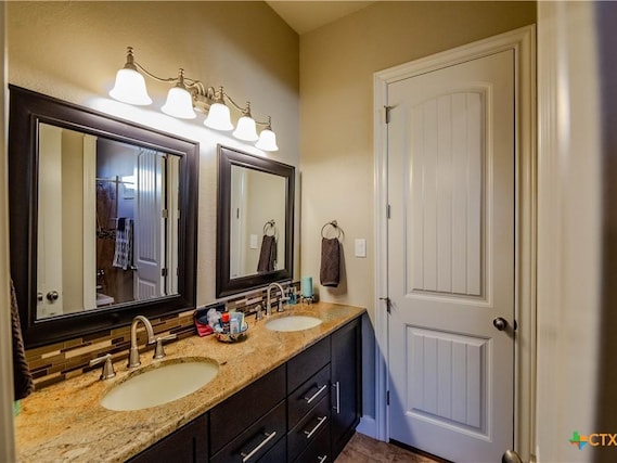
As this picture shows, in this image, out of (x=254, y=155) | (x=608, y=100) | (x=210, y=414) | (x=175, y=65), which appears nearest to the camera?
(x=608, y=100)

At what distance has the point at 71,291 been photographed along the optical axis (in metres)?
1.03

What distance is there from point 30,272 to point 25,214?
19 cm

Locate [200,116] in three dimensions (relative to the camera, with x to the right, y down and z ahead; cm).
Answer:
(-55, -59, 147)

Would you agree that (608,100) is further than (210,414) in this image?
No

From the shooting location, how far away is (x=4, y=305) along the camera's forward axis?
31 centimetres

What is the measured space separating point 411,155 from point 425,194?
255 millimetres

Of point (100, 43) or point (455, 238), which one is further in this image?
point (455, 238)

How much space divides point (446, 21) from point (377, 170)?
0.91 metres

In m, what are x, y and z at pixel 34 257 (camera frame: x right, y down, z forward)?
(-0.88, 0.08, 0.93)

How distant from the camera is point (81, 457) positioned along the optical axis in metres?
0.64

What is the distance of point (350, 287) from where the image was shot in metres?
1.95

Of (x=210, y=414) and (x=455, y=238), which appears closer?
(x=210, y=414)

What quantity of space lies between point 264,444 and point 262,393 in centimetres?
18

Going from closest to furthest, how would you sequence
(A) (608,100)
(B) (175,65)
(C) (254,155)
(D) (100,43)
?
(A) (608,100), (D) (100,43), (B) (175,65), (C) (254,155)

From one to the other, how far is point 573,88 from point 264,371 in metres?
1.09

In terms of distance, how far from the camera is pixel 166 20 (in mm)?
1320

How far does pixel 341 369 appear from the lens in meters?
1.63

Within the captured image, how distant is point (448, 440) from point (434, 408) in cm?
18

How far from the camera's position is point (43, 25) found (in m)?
0.96

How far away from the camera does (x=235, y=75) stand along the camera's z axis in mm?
1684

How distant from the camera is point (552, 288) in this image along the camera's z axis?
0.39 meters

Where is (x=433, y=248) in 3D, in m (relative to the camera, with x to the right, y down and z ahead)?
(0.73, 0.10, 1.64)
